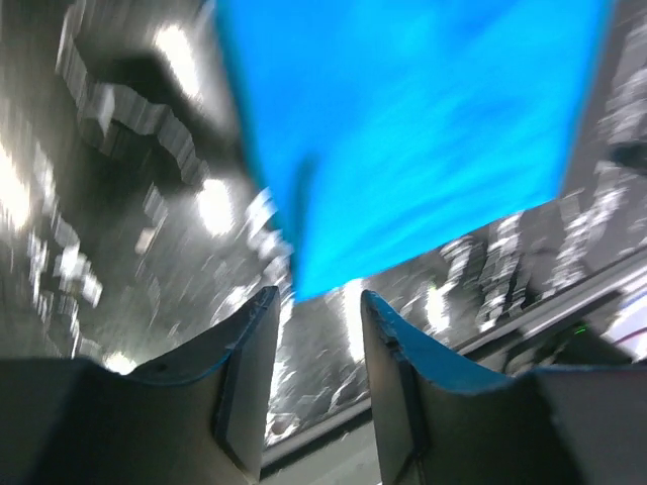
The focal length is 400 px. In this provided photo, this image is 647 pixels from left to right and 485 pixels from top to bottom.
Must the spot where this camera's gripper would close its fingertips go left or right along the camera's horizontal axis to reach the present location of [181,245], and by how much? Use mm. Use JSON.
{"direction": "left", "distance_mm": 66}

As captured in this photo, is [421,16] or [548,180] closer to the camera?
[421,16]

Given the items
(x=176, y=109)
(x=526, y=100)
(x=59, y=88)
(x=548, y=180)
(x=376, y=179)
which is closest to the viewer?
(x=59, y=88)

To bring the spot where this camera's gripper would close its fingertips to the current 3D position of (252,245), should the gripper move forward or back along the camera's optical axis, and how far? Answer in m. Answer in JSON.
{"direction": "forward", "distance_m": 0.054}

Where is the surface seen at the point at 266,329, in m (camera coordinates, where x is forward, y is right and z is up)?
(0.110, -0.016, -0.023)

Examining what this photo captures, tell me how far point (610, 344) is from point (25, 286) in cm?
51.7

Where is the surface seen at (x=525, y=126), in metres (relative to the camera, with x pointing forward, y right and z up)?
(0.248, 0.127, 0.076)

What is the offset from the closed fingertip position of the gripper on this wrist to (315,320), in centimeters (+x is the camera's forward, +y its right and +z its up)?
(10.5, -0.4, -2.9)

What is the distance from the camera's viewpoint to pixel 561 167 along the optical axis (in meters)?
0.291

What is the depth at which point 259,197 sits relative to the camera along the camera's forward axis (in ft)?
0.630

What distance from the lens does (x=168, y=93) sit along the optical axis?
152mm

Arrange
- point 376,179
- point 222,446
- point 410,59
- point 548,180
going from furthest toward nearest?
point 548,180 > point 376,179 > point 410,59 > point 222,446

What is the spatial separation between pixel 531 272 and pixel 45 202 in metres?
0.362

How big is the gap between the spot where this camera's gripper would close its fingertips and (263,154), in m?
0.072

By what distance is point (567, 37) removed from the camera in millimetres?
227

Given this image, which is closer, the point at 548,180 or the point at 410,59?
the point at 410,59

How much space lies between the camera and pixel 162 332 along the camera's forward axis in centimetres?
20.4

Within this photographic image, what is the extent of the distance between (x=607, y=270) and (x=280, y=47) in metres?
0.449

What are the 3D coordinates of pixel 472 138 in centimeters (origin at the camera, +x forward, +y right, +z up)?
(23.0, 8.6, 6.3)

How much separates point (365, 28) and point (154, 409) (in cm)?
16.7

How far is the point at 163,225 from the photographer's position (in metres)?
0.177

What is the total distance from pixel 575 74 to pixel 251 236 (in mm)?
227

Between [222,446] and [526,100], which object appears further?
[526,100]

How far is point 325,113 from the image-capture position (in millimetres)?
179

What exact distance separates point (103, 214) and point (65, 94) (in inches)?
1.87

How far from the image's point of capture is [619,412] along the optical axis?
3.2cm

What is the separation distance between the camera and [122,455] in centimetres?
4.2
